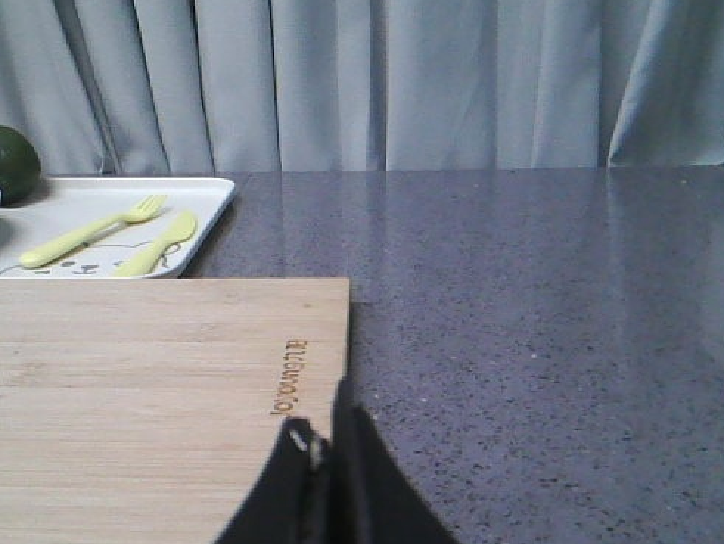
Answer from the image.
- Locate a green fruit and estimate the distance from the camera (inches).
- (2, 159), 24.4 inches
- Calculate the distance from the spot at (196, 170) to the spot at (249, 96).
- The actual distance between the spot at (196, 170) and the spot at (249, 96) is close to 4.0 inches.
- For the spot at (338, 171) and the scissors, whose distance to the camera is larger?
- I can't see the scissors here.
